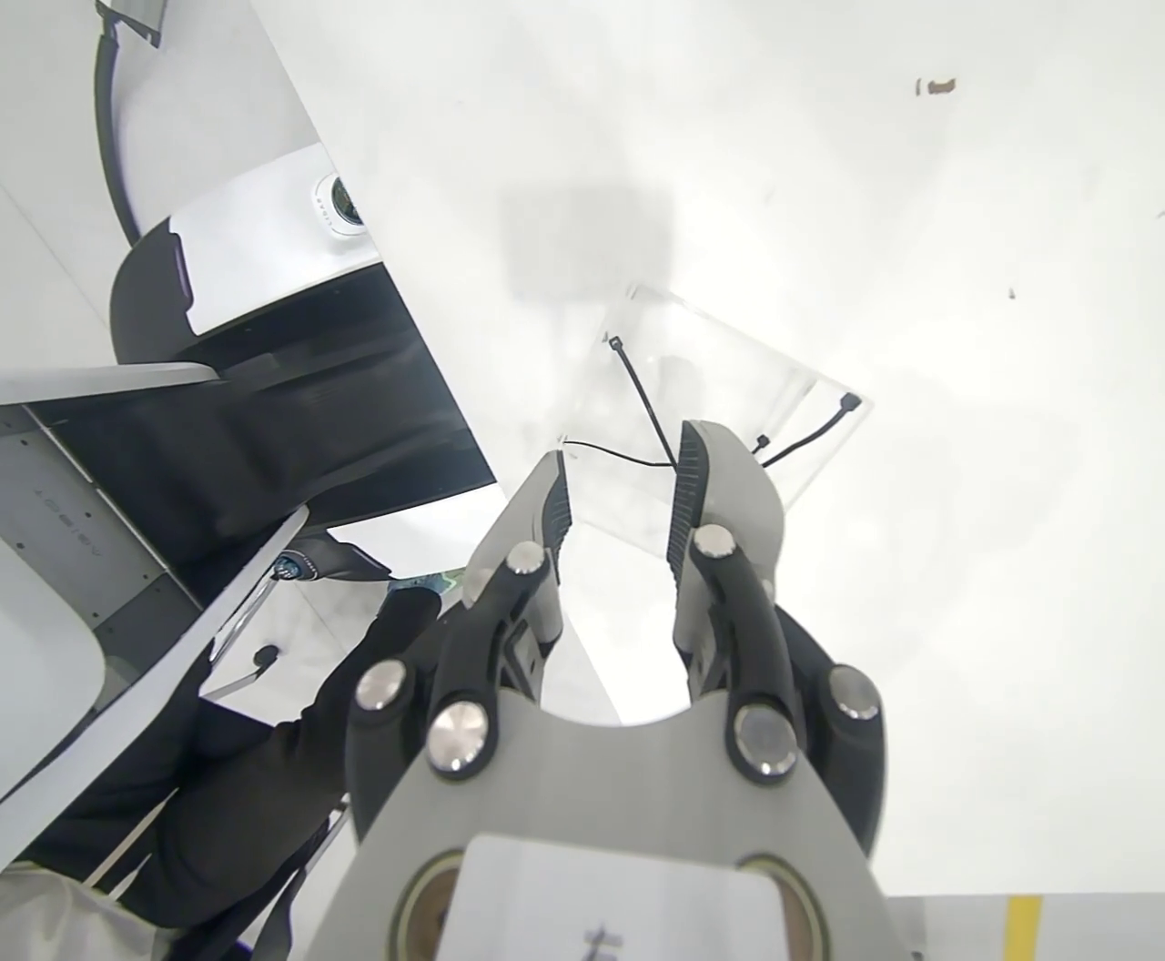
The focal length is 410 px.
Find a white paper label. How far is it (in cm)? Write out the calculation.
Position in the image: (523, 899)
Opposite edges: (453, 897), (779, 897)
Size in pixels = 779 − 453 = 326 px
Physical size ≈ 3.5 cm
Depth = focal length × physical size / size in pixels = 410 × 3.5 / 326 = 4.4 cm
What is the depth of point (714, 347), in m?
0.17
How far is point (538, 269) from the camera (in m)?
0.17
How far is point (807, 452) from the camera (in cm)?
18.7
